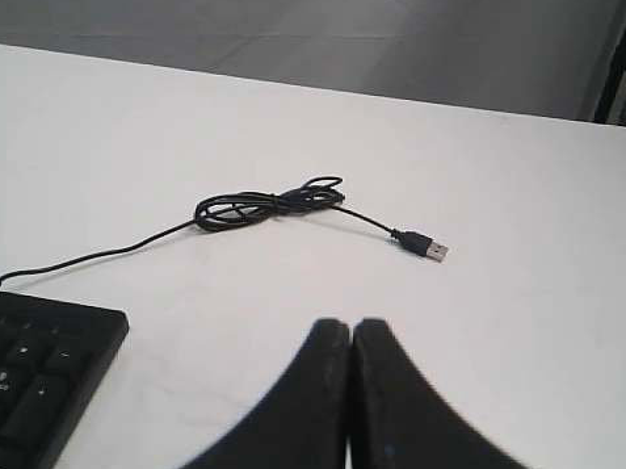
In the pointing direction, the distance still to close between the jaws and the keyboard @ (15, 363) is 149 millimetres.
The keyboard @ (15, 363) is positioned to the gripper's left.
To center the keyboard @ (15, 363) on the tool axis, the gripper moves 144 millimetres to the left and 87 millimetres down.
